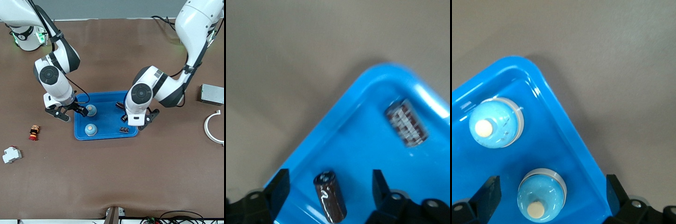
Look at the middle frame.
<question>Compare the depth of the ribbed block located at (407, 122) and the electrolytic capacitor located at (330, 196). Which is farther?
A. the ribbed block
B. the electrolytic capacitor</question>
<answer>B</answer>
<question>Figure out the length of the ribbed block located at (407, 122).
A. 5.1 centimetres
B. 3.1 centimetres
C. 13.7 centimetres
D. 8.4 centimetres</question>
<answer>A</answer>
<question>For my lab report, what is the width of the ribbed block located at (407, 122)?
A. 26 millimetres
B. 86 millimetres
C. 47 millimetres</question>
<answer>A</answer>
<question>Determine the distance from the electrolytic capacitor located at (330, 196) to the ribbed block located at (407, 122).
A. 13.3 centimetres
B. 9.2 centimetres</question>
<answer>A</answer>
